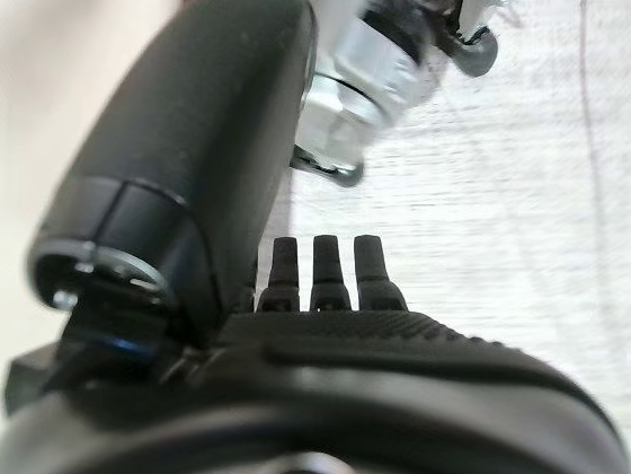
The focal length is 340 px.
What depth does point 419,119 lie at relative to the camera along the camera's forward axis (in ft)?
2.19

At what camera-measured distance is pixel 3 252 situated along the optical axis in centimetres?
19.4

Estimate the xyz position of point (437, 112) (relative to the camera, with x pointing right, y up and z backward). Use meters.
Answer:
(0.226, 0.234, -0.665)

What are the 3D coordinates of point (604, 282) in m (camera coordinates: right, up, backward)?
(0.507, -0.080, -0.667)

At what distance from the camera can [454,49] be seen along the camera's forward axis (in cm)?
63.6

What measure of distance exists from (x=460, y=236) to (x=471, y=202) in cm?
6.5

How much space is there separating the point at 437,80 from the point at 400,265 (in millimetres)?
353

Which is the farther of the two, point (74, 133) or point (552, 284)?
point (552, 284)

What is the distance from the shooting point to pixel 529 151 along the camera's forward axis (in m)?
0.66

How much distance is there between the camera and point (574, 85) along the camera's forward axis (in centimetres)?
65.6

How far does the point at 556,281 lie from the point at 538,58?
0.40 meters

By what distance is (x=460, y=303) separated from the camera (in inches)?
26.60

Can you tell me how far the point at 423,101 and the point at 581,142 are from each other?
0.28 metres

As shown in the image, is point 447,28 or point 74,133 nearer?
point 74,133

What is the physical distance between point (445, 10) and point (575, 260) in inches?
19.66

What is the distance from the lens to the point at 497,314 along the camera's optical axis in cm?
67.5

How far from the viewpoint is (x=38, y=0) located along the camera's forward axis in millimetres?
207

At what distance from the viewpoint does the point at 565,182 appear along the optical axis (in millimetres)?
662

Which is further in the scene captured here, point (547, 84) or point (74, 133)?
point (547, 84)

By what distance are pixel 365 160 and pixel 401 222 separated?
0.453 feet

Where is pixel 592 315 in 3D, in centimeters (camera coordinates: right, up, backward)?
(48.8, -13.8, -67.1)
